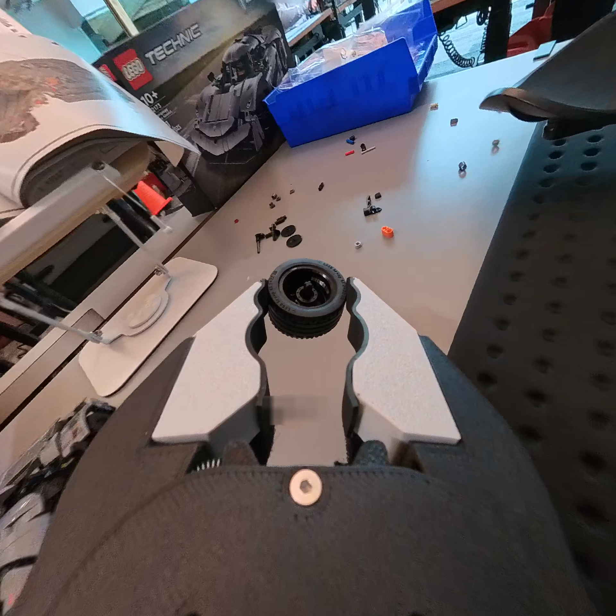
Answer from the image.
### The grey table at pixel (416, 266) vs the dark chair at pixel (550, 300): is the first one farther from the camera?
yes

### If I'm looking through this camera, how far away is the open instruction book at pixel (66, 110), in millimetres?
I'd say 253 mm.

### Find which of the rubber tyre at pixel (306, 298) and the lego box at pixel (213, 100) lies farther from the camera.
The lego box is further.

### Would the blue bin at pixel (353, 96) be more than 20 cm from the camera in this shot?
yes

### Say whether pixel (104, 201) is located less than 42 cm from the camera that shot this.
yes

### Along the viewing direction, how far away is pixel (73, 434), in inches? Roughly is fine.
I'd estimate 9 in.

